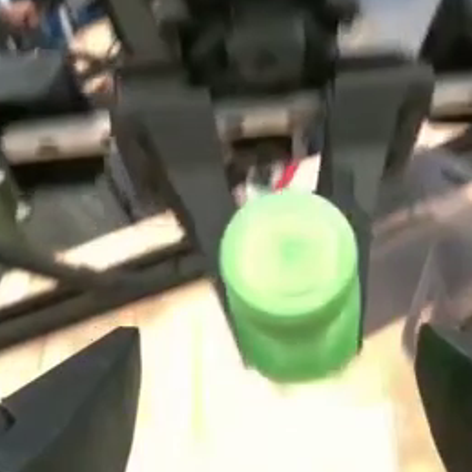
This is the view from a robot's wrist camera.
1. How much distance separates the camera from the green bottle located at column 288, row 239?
0.092 meters.
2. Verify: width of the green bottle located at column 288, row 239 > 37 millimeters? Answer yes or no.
No.
